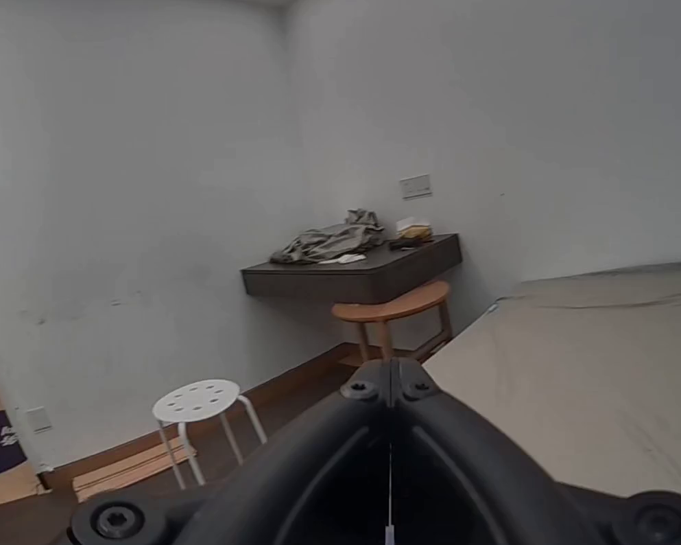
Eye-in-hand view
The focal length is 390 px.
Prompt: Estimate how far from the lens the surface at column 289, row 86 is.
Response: 221.8 cm

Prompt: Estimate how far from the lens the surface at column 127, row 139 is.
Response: 160.6 cm

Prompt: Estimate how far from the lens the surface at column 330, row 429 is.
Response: 8.4 cm

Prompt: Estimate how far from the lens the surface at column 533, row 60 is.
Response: 123.5 cm

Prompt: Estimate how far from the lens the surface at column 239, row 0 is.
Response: 193.8 cm

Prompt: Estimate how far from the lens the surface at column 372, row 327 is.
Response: 220.0 cm

